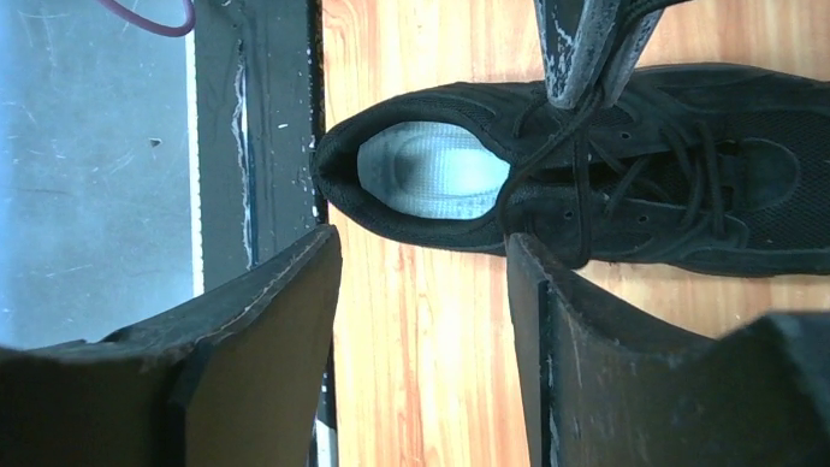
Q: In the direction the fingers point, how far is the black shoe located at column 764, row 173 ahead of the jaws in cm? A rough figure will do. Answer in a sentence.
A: That'd be 5 cm.
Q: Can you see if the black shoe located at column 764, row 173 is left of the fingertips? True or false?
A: False.
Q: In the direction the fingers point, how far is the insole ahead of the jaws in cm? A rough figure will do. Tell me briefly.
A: Approx. 10 cm.
